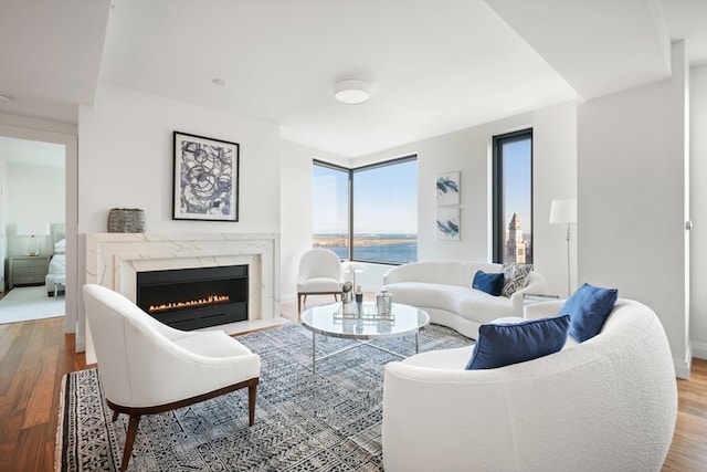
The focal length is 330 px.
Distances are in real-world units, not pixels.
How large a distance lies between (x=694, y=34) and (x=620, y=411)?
9.98ft

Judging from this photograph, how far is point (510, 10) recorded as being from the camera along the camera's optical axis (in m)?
1.84

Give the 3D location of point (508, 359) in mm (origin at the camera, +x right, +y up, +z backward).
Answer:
(576, -459, -1229)

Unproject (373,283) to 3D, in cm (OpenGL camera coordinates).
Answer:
(40, -93, -646)

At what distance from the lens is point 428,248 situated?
5473 mm

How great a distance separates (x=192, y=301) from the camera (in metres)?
3.96

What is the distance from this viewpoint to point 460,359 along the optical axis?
1.86 m

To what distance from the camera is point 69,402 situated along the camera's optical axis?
227cm

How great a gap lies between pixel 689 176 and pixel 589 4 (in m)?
2.34

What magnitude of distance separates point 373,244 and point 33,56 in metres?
5.26

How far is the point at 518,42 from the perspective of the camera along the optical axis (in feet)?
8.57

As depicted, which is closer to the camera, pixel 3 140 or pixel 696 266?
pixel 696 266

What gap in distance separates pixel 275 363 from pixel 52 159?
646 cm

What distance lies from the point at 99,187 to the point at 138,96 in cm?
103

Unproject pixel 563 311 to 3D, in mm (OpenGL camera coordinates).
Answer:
(1439, -514, -2266)

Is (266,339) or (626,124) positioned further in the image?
(266,339)

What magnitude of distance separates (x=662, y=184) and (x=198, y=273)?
4.54 meters

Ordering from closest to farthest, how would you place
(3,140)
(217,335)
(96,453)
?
(96,453)
(217,335)
(3,140)

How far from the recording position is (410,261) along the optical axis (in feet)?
20.0

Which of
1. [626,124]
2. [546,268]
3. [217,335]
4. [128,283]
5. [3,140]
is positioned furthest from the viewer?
[3,140]

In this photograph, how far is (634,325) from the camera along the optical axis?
1.42m

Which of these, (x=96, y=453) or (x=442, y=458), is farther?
(x=96, y=453)

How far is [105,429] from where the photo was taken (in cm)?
197
